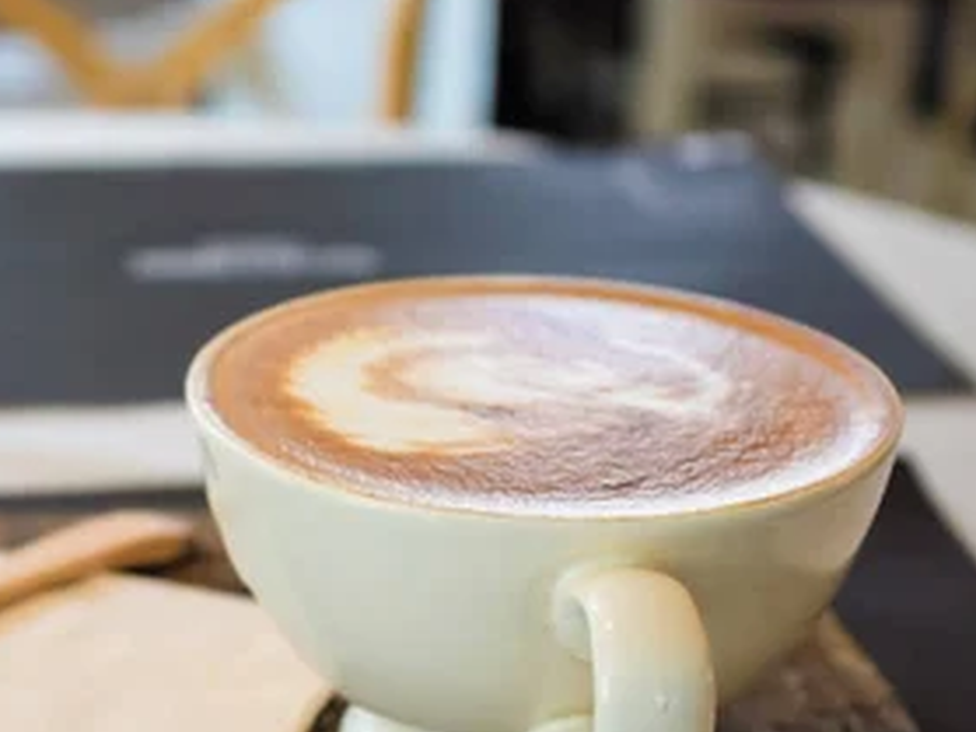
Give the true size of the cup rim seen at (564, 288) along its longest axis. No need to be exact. approximately 12 cm
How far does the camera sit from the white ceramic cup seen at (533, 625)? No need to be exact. approximately 42 cm
